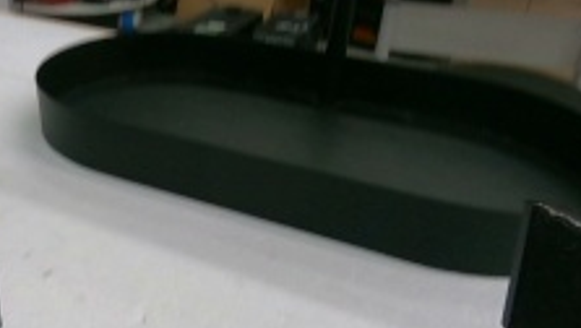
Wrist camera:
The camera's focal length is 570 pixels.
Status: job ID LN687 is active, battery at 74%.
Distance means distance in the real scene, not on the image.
distance the point at (220, 136) and the point at (308, 126)
Answer:
About 56 mm.
Is the point at (488, 204) at less than 150 mm from the camera? Return a boolean.
Answer:
False
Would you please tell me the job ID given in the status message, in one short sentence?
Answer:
The job ID is LN687.
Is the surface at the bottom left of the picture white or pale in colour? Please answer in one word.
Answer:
Yes
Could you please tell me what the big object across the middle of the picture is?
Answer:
It is a dark, shallow tray with rounded ends.
how far away is the point at (79, 48) from the matte tray at (342, 154)
Answer:
About 174 mm.
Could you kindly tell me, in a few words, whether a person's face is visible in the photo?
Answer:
No, no face is visible.
Quick one: depth of the matte tray at (342, 154)?
Answer:
About 315 mm.
